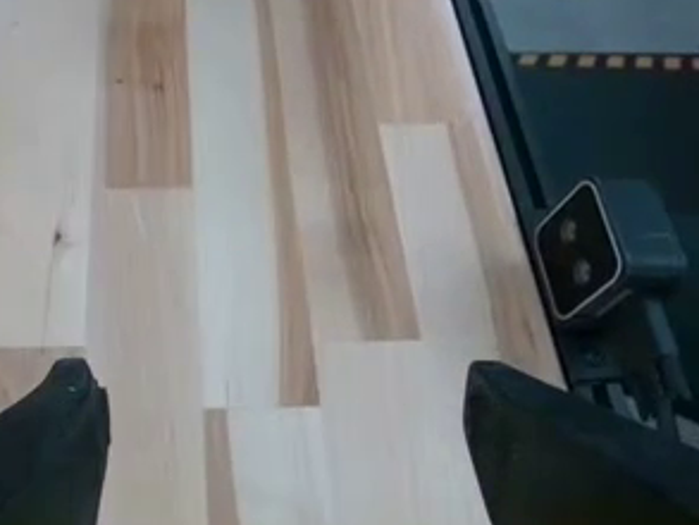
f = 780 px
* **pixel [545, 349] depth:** 0.326 metres
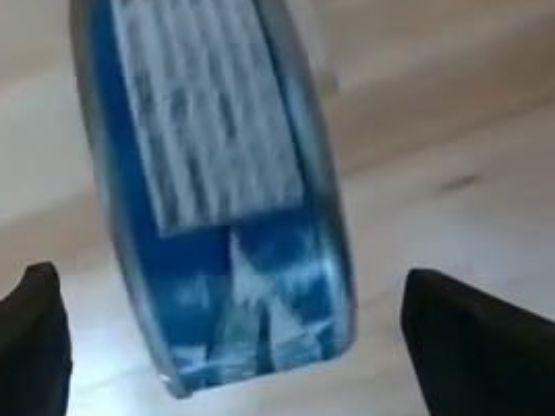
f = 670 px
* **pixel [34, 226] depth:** 0.204 metres
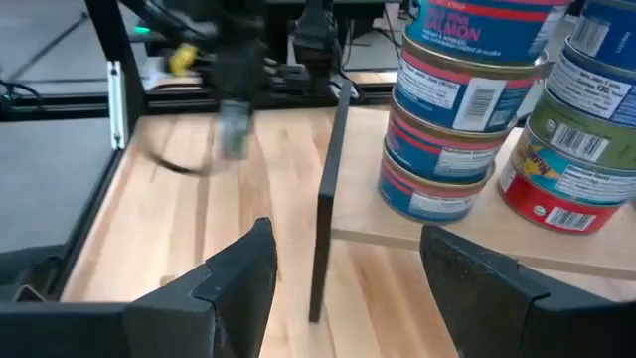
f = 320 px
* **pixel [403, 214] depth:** 0.255 metres
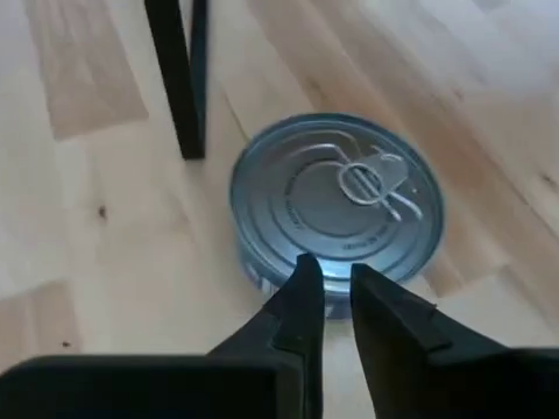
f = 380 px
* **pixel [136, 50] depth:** 0.246 metres
